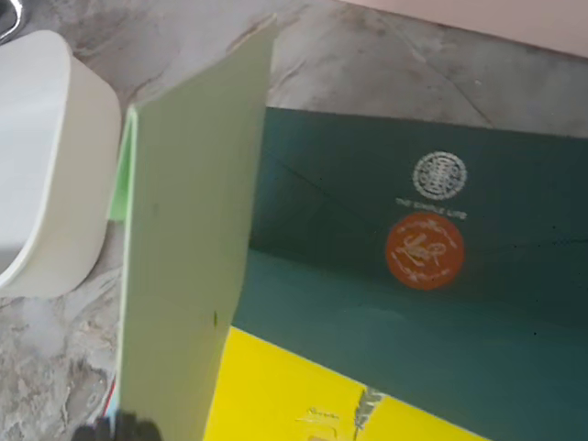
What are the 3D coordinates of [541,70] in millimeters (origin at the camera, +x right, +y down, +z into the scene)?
(96, -60, 283)

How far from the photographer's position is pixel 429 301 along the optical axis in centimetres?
27.7

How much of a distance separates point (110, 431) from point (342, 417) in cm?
19.3

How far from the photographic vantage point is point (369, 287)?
0.290 m

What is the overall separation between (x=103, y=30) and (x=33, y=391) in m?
0.240

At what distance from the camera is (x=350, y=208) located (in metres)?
0.304

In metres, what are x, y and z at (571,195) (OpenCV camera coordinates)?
(0.096, -0.012, 0.267)

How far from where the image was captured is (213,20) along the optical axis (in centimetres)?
38.1

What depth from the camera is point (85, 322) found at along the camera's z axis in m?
0.370

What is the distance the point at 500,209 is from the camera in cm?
27.6

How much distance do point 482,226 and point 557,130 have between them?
0.045m

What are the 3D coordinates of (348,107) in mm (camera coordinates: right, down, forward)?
(24, -53, 321)

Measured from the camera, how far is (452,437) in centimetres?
26.0

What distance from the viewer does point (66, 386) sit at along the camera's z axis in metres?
0.364

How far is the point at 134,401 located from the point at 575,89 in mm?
235

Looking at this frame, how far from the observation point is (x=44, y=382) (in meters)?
0.373
